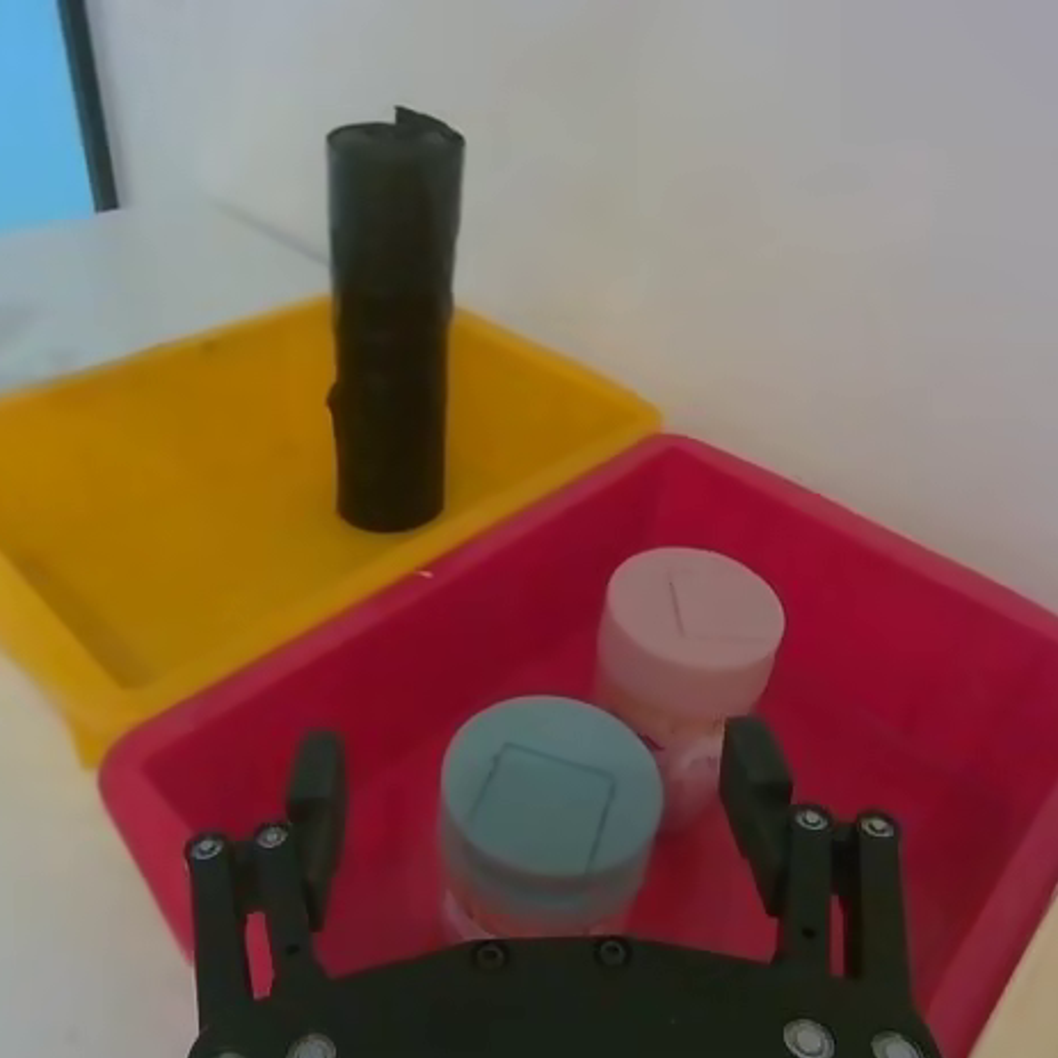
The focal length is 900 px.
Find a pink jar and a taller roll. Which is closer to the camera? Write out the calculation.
Pink jar: at (691, 627), depth ≈ 24.1 cm
Taller roll: at (391, 170), depth ≈ 28.8 cm
Depths: 24.1 < 28.8
Answer: pink jar
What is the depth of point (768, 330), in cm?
37.8
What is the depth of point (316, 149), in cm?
54.5
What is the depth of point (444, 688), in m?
0.295
